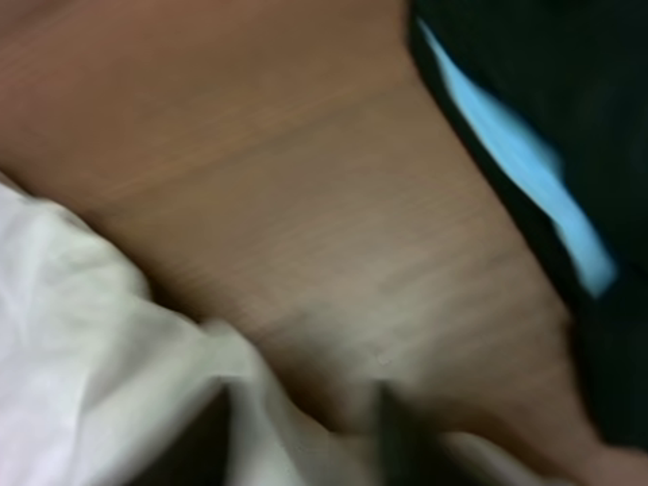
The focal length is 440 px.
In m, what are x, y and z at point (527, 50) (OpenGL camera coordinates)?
(0.080, 0.076, -0.176)

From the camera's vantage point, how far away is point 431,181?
195 mm

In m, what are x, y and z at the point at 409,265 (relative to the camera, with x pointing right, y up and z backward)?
(0.036, -0.009, -0.187)

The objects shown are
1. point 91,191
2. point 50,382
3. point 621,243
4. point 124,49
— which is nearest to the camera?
point 621,243

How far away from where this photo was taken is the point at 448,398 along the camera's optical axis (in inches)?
6.67

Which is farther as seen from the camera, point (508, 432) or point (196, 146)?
point (196, 146)

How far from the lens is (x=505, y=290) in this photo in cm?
17.7

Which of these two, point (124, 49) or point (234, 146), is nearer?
point (234, 146)

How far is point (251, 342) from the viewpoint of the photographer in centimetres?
19.0

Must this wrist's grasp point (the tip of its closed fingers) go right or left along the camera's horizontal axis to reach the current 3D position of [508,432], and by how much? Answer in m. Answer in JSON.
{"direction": "right", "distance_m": 0.072}

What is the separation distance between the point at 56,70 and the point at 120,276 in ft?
0.545

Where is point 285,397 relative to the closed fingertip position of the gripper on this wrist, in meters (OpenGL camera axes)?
(-0.011, -0.027, -0.080)

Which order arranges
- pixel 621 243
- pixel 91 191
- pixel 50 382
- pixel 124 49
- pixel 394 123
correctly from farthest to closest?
1. pixel 124 49
2. pixel 91 191
3. pixel 394 123
4. pixel 50 382
5. pixel 621 243

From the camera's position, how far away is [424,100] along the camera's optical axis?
207mm

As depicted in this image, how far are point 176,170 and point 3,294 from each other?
99 mm

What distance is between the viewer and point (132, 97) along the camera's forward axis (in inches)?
9.59

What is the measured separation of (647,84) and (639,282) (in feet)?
0.224

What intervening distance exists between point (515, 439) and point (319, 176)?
0.133 meters

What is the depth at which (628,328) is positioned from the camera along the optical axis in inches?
5.75

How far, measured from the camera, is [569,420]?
16.0cm

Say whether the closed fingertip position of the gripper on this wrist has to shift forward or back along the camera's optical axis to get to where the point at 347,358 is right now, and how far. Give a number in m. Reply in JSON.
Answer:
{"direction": "forward", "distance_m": 0.086}

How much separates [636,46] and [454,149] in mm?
71

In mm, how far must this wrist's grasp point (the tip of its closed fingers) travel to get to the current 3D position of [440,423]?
94

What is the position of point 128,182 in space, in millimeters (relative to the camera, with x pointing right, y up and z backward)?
(-104, 32, -228)

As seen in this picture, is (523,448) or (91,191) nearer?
(523,448)

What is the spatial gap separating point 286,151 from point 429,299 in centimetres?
9.7

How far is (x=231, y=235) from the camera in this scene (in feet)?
0.679
